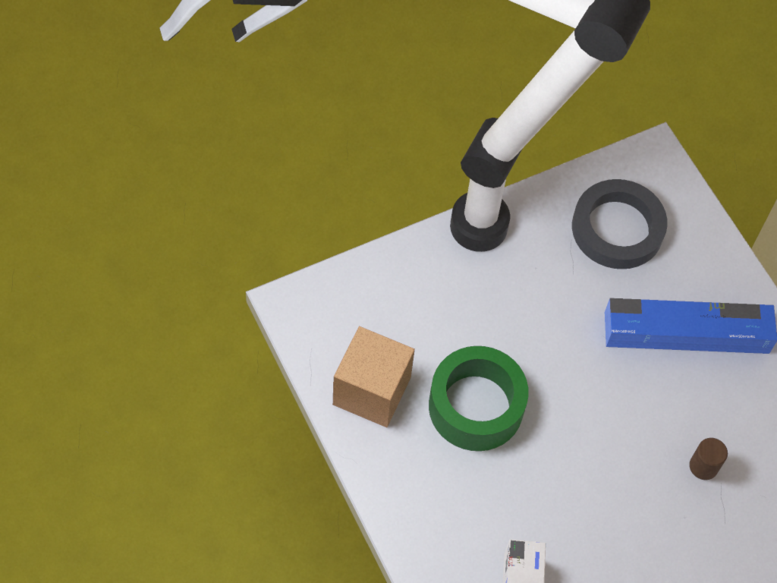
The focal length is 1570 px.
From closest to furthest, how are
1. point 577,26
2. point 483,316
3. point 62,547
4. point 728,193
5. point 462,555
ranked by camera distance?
point 577,26 < point 462,555 < point 483,316 < point 62,547 < point 728,193

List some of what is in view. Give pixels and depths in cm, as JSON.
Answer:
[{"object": "box", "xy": [690, 326], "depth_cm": 180.9}]

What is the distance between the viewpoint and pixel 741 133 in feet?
9.90

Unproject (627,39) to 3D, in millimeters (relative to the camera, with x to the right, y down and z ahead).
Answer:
(220, -232, 1448)

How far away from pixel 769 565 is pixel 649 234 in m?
0.41

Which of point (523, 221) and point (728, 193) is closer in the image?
point (523, 221)

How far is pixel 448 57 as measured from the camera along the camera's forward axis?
10.069 feet

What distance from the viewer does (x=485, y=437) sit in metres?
1.73

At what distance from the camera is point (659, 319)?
71.31 inches

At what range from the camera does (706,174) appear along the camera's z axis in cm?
297.0

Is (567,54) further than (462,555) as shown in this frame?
No

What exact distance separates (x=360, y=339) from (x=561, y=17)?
1.463 ft

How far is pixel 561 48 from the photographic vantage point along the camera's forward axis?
153.9cm

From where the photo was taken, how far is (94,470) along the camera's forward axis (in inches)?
103.91

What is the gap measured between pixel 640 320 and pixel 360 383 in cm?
34.2

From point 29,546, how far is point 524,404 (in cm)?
115.0

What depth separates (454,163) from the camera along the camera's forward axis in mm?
2955

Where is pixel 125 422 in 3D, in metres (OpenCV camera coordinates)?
(-0.450, 0.224, 2.682)
